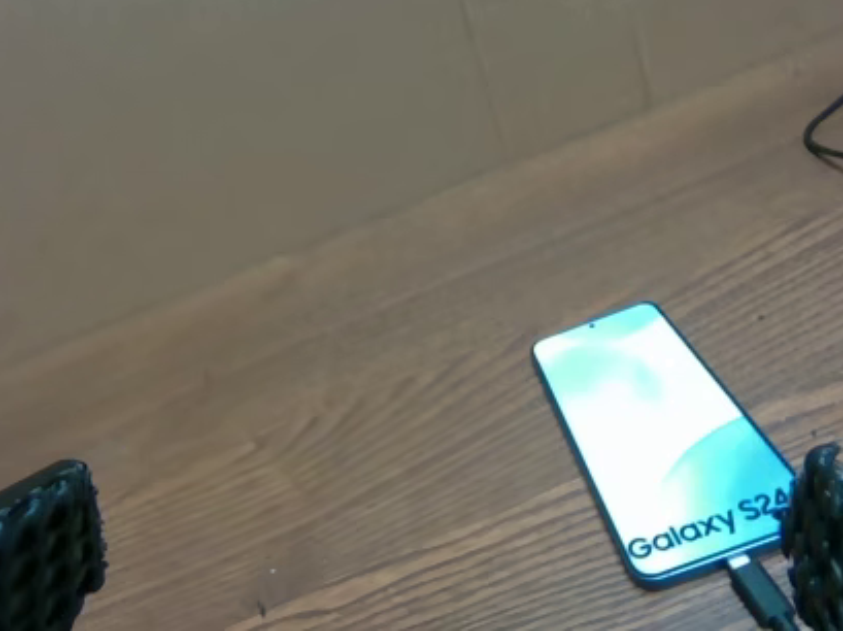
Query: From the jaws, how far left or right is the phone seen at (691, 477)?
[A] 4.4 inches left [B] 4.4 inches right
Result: B
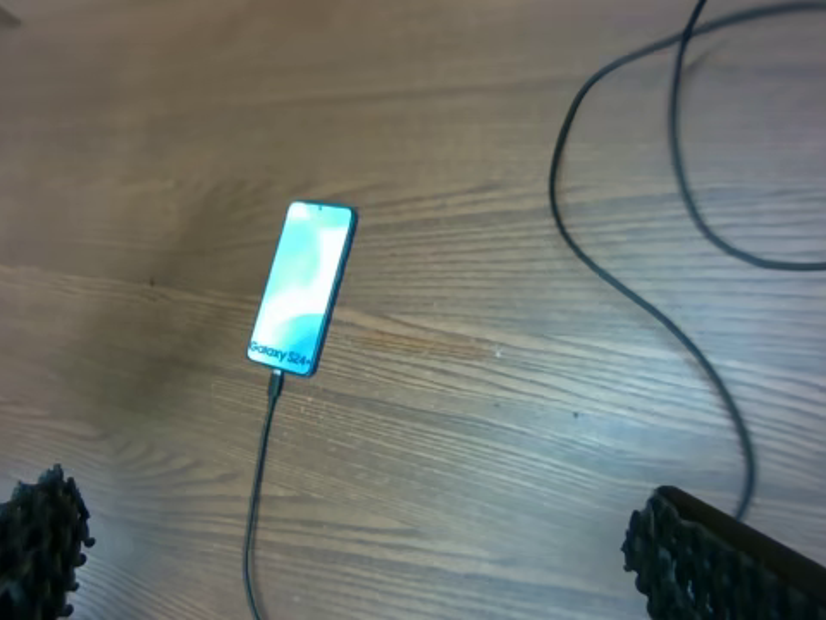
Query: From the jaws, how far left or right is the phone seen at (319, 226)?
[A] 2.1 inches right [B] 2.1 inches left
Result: B
